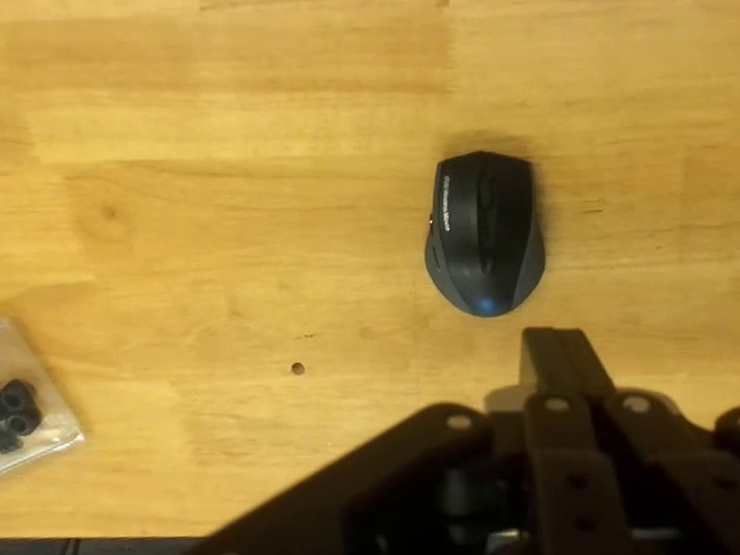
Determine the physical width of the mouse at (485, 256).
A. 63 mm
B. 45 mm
A

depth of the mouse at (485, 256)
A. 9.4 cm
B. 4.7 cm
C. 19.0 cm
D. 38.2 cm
D

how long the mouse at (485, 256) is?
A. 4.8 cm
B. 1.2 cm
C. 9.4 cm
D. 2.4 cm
C

